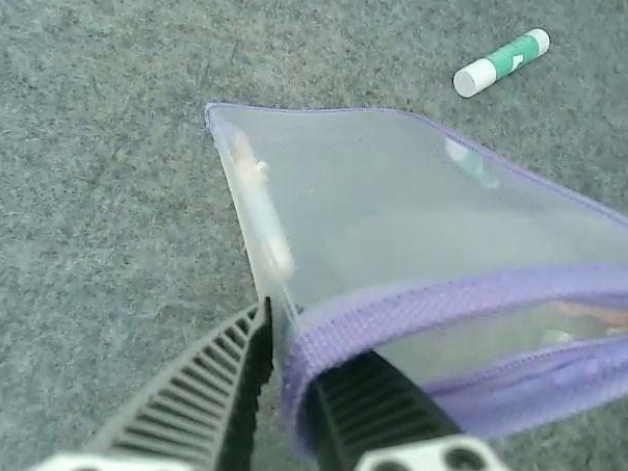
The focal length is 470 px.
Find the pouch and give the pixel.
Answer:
[397,215]

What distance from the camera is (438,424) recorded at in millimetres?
85

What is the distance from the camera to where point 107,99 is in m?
0.267

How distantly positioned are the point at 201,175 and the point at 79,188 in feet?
0.214

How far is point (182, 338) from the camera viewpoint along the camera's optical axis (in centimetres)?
26.1

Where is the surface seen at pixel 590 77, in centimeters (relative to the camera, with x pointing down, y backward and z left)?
(-13.2, -39.5, -23.0)

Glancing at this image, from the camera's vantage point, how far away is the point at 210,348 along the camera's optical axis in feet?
0.358

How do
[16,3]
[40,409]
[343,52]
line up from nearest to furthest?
[40,409]
[16,3]
[343,52]

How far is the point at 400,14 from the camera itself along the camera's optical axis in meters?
0.342

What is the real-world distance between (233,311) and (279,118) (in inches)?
4.75

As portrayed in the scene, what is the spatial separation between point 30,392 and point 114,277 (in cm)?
6.8

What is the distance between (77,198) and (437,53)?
10.37 inches

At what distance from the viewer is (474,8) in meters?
0.365

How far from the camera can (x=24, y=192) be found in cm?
24.6

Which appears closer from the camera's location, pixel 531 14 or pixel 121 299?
pixel 121 299

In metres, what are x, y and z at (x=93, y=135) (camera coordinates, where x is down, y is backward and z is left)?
(-0.055, -0.262, 0.123)

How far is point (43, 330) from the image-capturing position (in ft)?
0.787

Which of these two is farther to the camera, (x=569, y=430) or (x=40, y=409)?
(x=569, y=430)
